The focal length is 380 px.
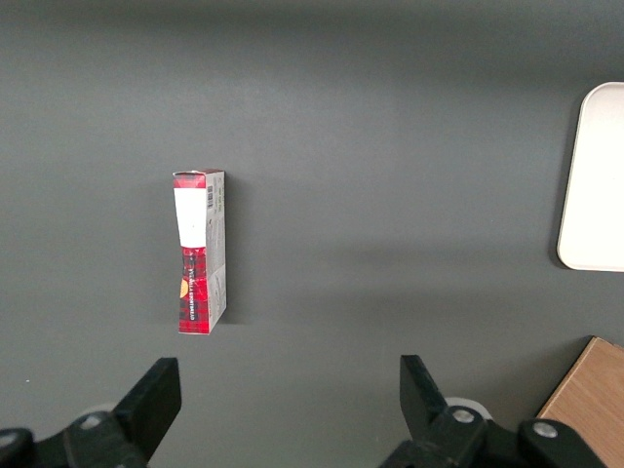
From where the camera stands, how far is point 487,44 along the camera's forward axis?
498 millimetres

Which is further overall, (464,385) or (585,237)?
(464,385)

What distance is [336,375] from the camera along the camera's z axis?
0.586 metres

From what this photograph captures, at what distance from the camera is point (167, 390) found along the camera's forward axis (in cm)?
12.9

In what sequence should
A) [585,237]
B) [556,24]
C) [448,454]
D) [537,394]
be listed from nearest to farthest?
[448,454] → [556,24] → [585,237] → [537,394]

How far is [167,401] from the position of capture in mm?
129

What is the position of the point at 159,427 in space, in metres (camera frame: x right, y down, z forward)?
(-0.051, 0.062, 0.123)

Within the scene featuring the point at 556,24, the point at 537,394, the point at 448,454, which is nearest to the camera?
the point at 448,454

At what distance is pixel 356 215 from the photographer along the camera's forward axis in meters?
0.541

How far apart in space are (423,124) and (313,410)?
463mm

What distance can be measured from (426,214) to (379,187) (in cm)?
7.8

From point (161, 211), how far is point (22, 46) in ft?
0.890

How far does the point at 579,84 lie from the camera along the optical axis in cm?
50.8

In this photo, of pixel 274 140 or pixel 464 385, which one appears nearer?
pixel 274 140

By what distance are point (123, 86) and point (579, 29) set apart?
1.999 feet

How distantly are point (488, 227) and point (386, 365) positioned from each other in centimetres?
25.8

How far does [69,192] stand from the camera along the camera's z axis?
53.0 centimetres

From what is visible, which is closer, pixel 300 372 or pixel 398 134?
pixel 398 134

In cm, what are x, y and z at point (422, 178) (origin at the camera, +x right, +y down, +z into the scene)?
(15.2, -8.5, 53.1)

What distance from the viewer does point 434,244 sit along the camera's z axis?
1.801 feet

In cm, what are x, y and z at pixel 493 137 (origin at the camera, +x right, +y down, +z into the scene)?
(24.8, -14.0, 52.1)

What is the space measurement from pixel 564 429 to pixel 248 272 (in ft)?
1.611

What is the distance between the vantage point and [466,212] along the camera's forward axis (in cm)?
54.0
